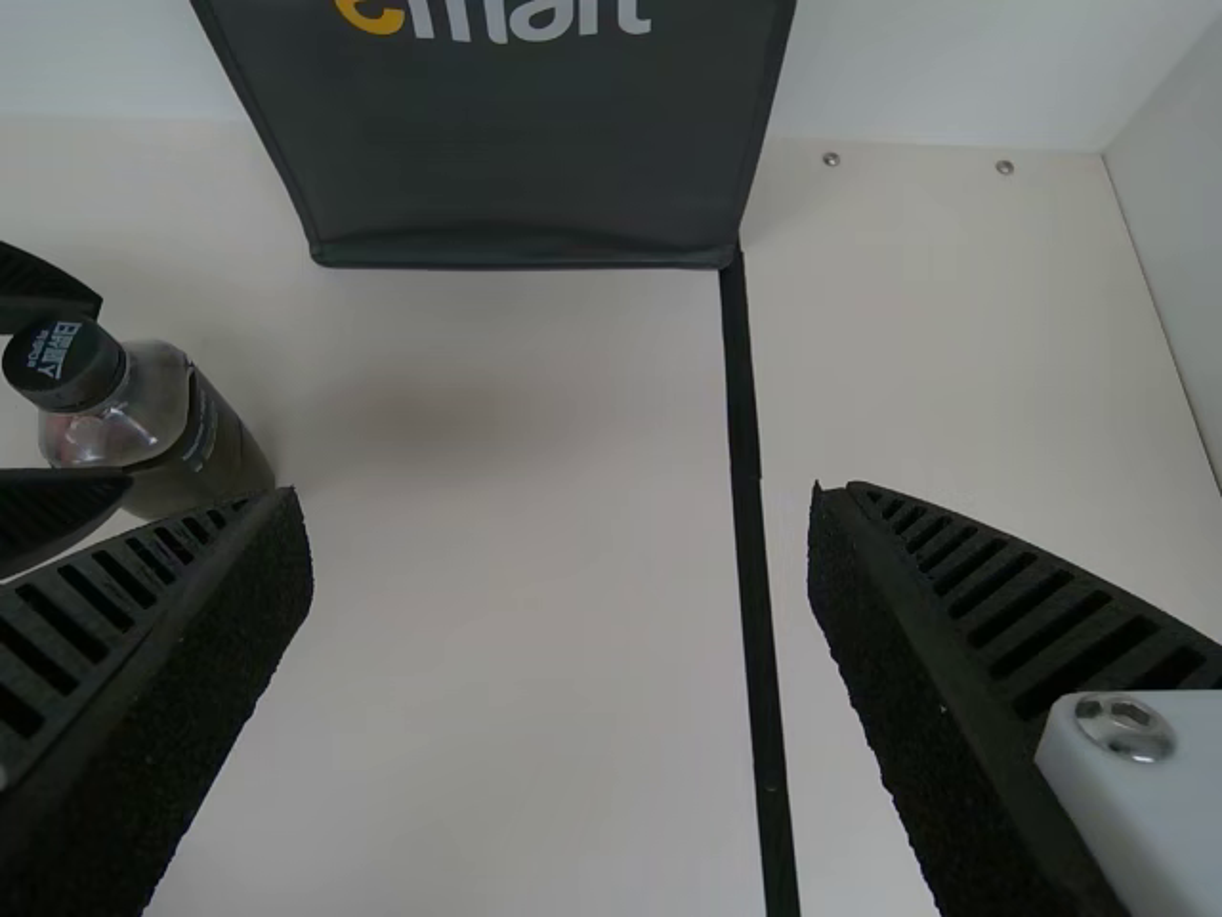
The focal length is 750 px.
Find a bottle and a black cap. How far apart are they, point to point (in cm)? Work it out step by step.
Bottle: pixel (134, 409), depth ≈ 32.4 cm
Black cap: pixel (65, 363), depth ≈ 29.7 cm
Difference across the image ≈ 2.0 cm
Depth difference = 32.4 - 29.7 = 2.7 cm
Straight-line distance = √(difference across the image² + depth difference²) = √(2.0² + 2.7²) = 3.4 cm
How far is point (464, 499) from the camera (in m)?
0.456
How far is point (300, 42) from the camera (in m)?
0.366
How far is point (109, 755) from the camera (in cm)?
6.6
